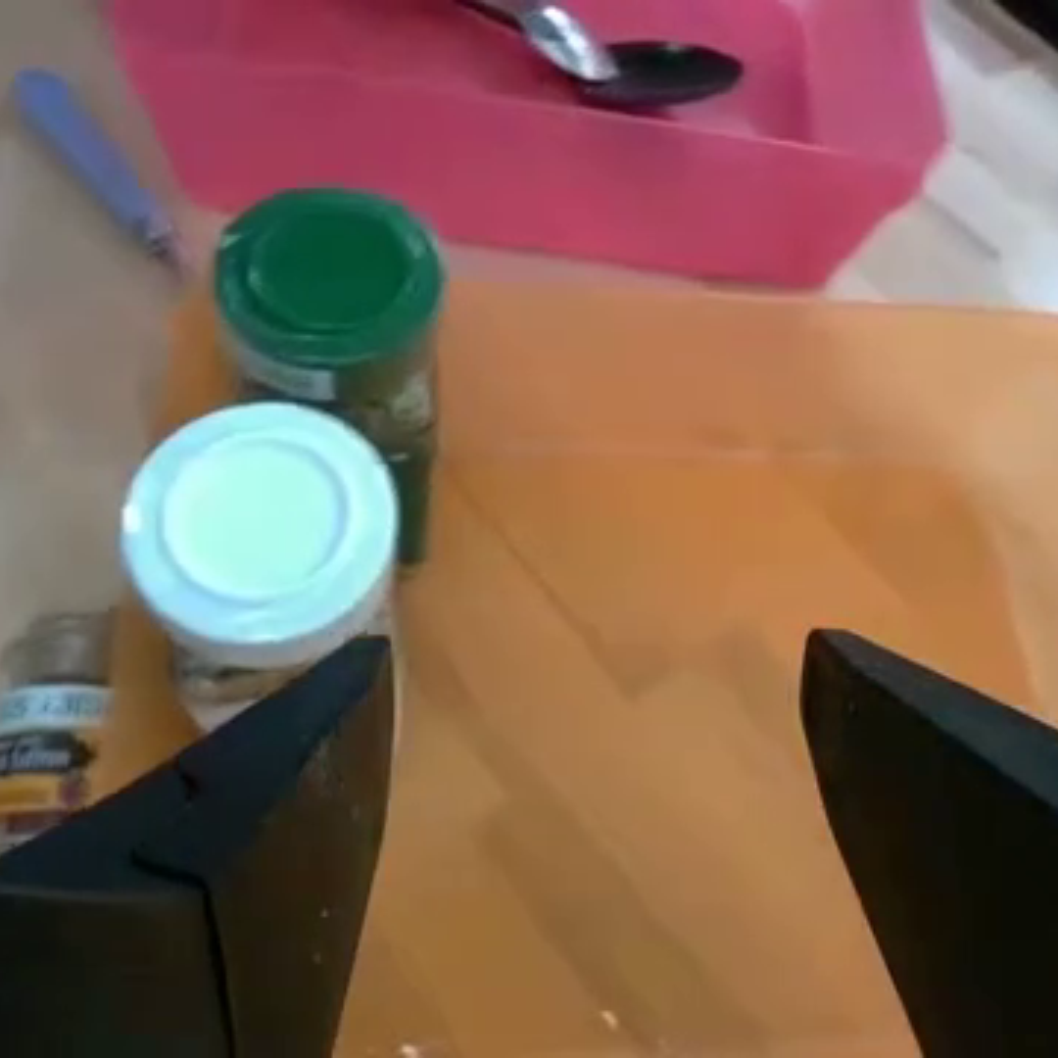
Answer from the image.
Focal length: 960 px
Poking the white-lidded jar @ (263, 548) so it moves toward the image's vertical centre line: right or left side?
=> left
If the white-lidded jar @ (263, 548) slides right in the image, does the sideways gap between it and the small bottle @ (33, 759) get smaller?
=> no
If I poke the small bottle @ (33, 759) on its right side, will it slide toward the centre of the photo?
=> no
